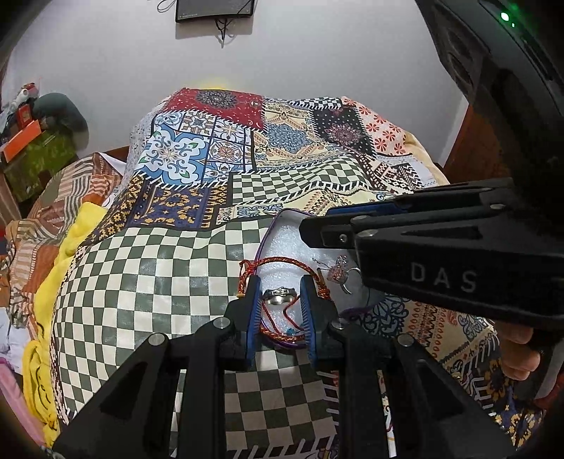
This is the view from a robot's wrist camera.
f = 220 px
1. Judge whether the spot at pixel (276, 41) lies more than 1400 mm away from the camera.
Options: No | Yes
No
2. what is distance between the spot at pixel (248, 407) and the spot at pixel (212, 294)
Options: 48 mm | 89 mm
89 mm
3. Estimate how far from the lens the spot at pixel (336, 133) is.
Options: 533 mm | 327 mm
533 mm
4. Say which is nearer to the lens: the spot at pixel (296, 280) or the spot at pixel (129, 127).
Options: the spot at pixel (296, 280) | the spot at pixel (129, 127)
the spot at pixel (296, 280)
